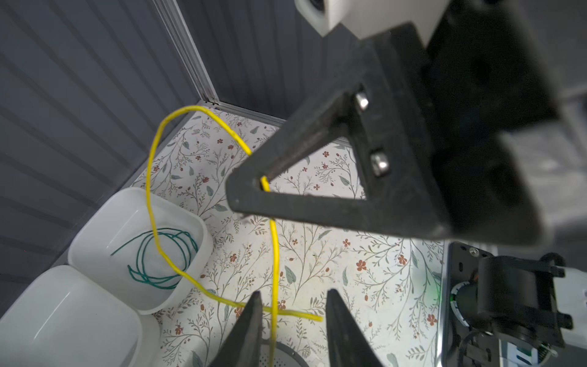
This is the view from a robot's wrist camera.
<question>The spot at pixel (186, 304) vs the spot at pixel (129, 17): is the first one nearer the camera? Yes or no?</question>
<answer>yes</answer>
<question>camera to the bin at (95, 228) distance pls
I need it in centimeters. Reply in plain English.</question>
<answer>I'd say 41.0 cm.</answer>
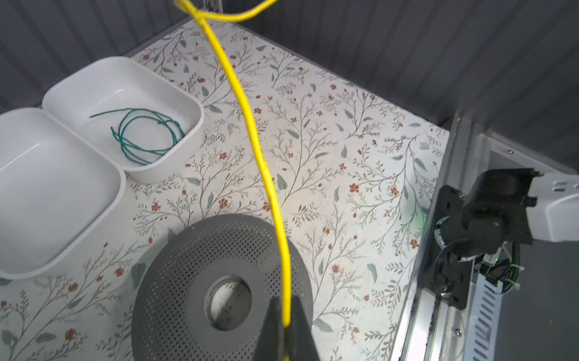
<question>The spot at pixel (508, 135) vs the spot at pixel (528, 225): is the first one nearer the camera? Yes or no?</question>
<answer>no</answer>
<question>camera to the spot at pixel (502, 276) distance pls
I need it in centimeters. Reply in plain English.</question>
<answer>I'd say 39.4 cm.</answer>
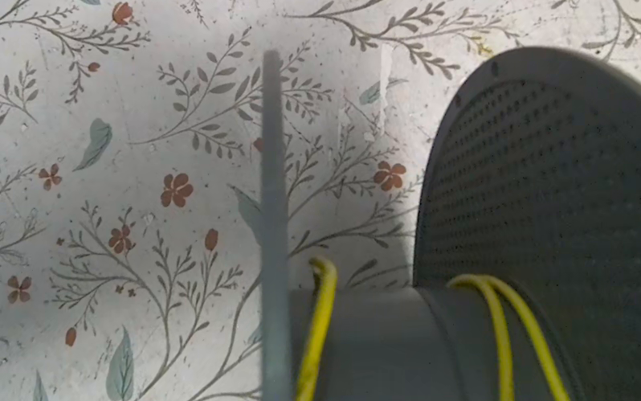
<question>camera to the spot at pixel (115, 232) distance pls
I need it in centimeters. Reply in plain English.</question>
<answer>I'd say 26.7 cm.</answer>
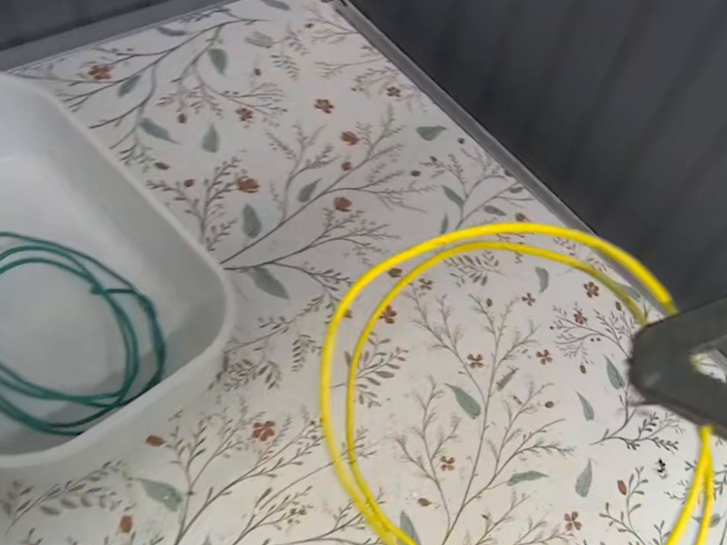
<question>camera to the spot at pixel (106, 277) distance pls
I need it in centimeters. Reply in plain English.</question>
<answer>I'd say 48.1 cm.</answer>
